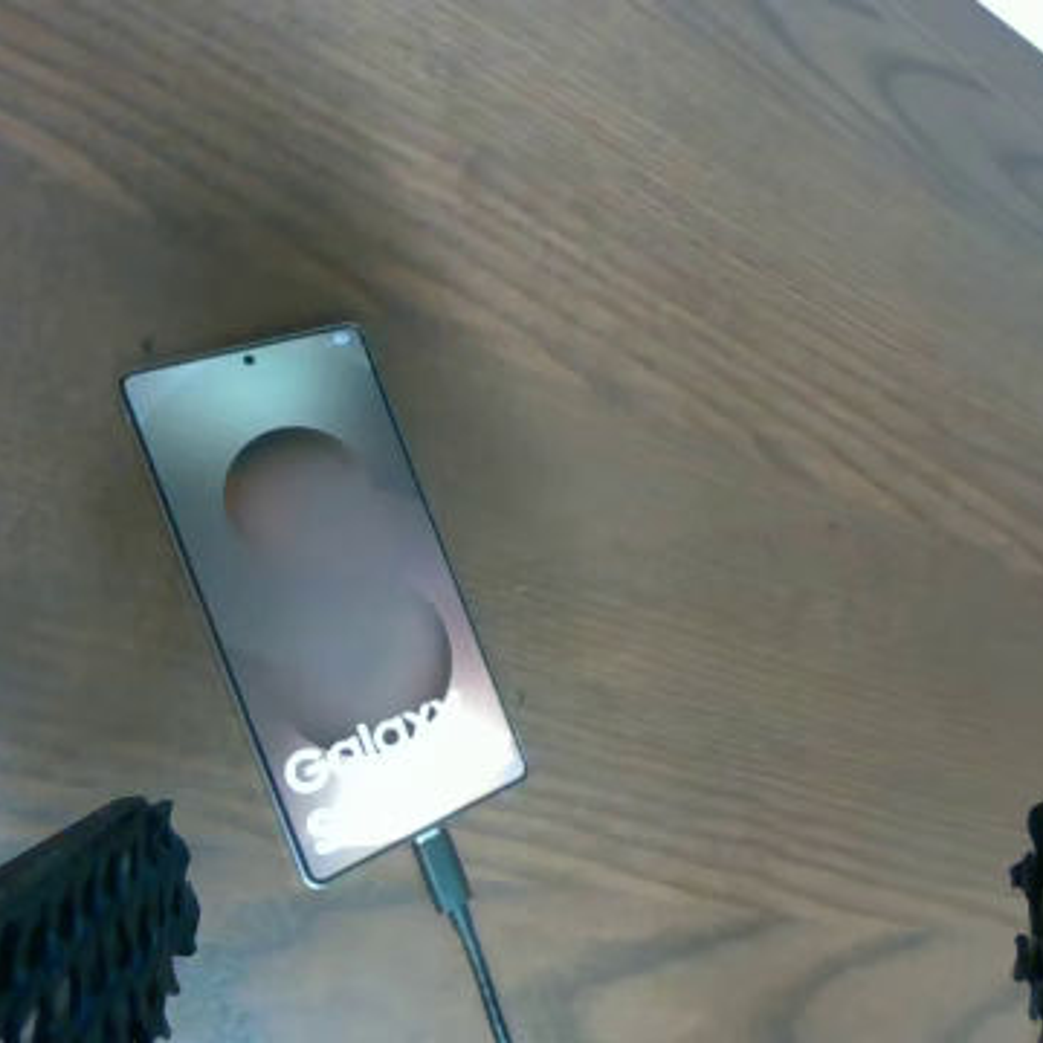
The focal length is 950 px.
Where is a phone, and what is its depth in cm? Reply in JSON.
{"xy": [267, 436], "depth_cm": 28.9}
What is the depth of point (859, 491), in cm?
43.2
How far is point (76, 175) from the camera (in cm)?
28.4
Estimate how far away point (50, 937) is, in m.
0.07
